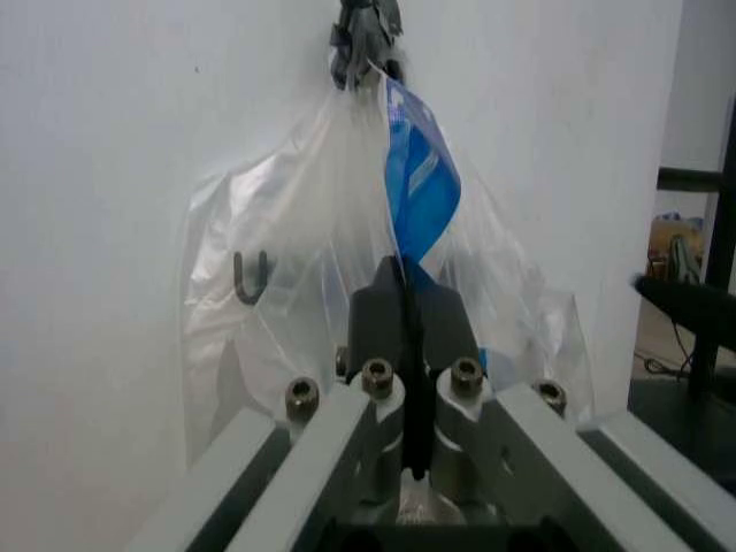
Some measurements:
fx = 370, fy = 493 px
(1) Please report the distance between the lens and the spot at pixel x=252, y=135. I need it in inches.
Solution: 11.1 in
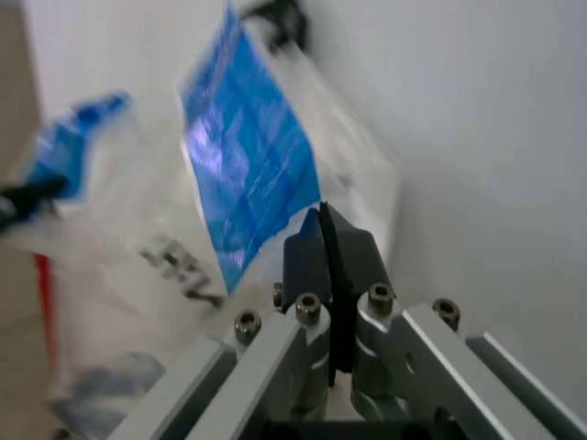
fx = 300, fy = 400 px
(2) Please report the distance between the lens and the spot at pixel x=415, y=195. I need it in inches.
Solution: 11.4 in
